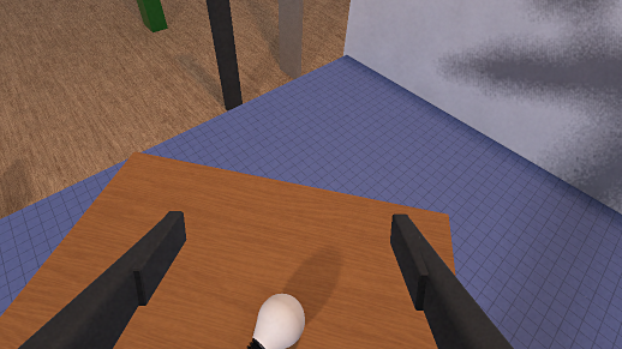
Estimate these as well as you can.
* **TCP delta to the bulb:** 1.1 in left / 8.1 in down / 5.2 in forward
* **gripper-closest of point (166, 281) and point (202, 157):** point (166, 281)
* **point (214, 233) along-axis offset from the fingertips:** 10.4 in
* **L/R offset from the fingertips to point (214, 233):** 4.9 in left
